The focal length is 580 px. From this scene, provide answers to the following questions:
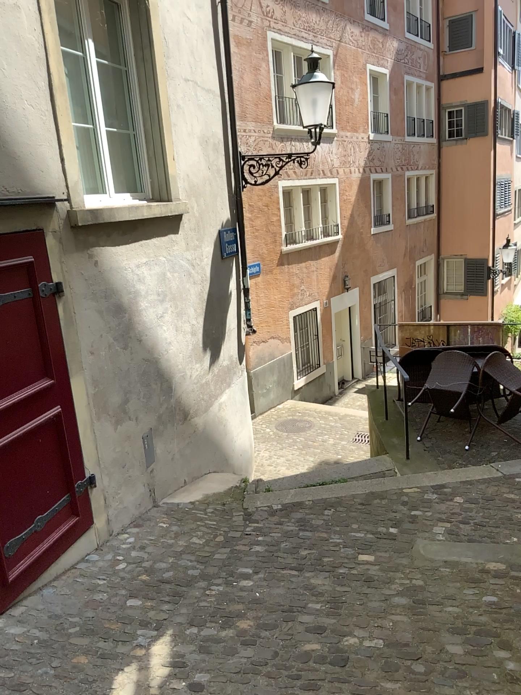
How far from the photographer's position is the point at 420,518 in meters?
4.27

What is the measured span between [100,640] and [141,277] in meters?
2.63

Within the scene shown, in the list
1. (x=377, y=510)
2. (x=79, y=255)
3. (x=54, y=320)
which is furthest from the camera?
(x=377, y=510)

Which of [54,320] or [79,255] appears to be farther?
[79,255]

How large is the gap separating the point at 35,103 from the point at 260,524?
3.19 meters

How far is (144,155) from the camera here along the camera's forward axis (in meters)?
4.72

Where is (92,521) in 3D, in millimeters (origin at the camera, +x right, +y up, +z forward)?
(-1137, -1180, 3885)

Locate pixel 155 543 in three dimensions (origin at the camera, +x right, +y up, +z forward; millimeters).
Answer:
(-738, -1364, 3996)

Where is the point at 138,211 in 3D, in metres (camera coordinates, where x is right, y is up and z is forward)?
(-0.93, 1.01, 4.36)

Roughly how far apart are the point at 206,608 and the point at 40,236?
2283mm

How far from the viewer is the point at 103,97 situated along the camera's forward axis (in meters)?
4.32

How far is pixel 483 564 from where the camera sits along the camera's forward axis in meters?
3.46

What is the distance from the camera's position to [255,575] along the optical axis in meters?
3.49

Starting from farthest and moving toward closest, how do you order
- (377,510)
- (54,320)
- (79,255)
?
(377,510) > (79,255) > (54,320)

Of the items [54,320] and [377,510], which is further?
[377,510]

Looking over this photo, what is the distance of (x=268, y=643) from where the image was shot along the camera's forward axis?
275 centimetres

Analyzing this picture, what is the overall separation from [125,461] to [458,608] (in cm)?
253

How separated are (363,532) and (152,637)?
1758 millimetres

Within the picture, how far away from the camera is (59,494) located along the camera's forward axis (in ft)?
11.6

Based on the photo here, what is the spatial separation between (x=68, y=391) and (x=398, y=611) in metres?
2.29

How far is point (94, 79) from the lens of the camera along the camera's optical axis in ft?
13.9

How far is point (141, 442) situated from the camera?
466 cm
